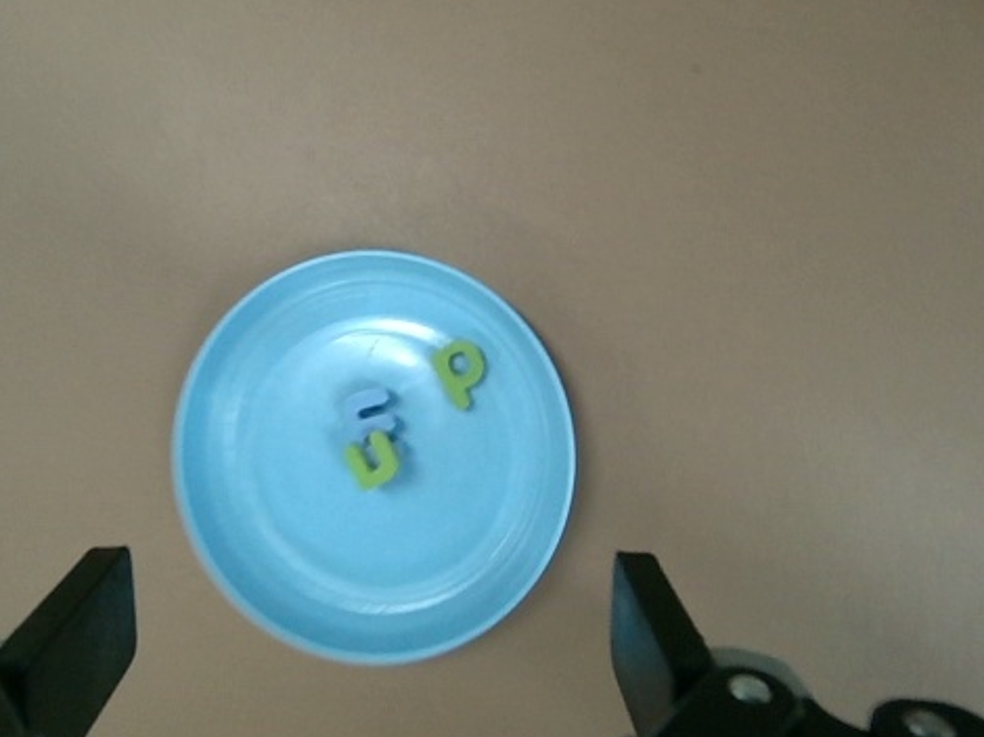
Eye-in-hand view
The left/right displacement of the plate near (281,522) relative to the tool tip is 0.06 m left.
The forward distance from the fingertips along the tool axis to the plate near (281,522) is 0.25 m.
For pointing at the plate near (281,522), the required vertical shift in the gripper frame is down.
